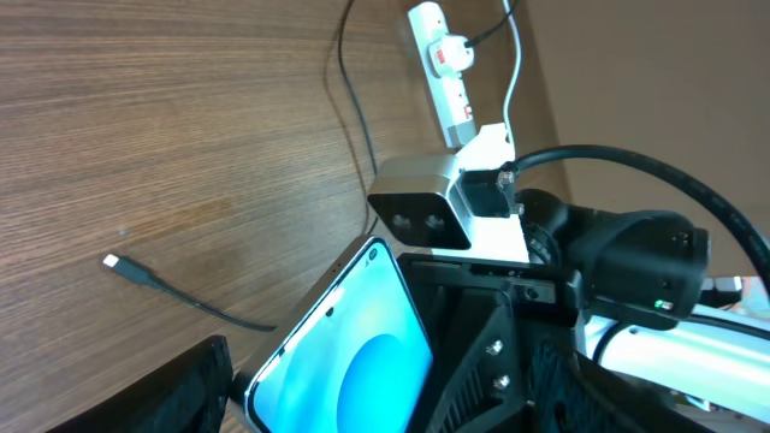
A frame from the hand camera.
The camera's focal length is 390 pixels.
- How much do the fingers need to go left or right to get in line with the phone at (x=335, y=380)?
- Left: 1.4 cm.
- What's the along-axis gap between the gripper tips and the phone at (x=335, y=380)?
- 1.2 cm.
